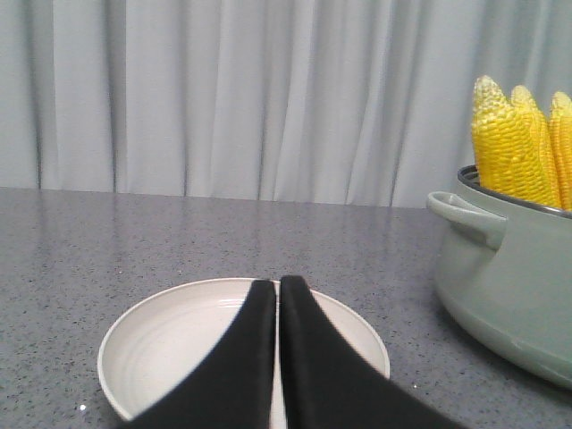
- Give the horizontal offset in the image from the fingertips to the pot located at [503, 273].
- Right by 0.169 meters.
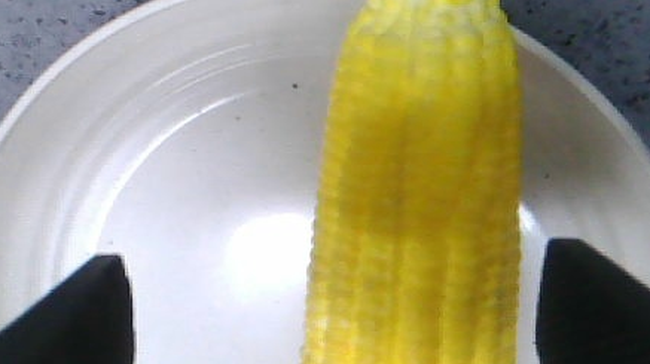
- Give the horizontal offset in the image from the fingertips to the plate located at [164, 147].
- Left by 0.045 meters.
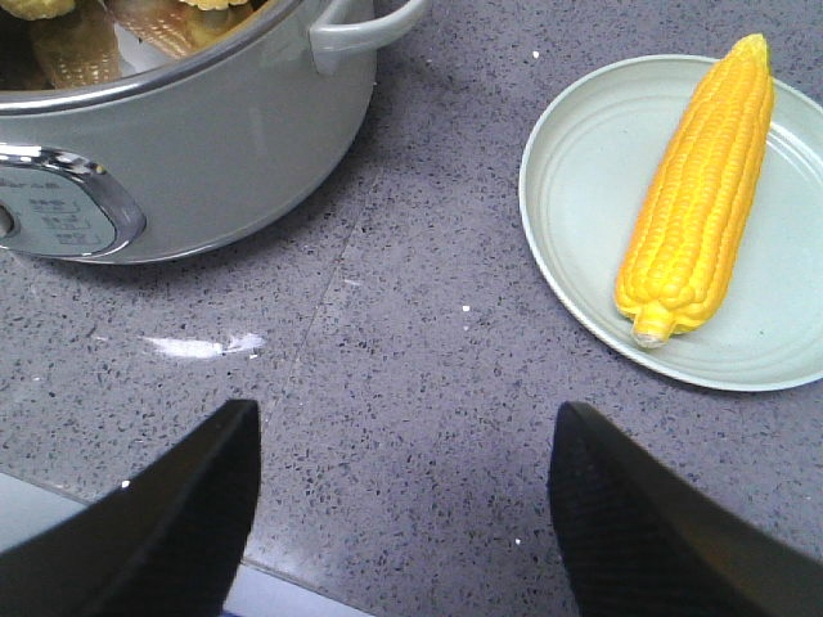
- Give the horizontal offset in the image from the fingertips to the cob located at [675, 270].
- Right by 0.122 meters.
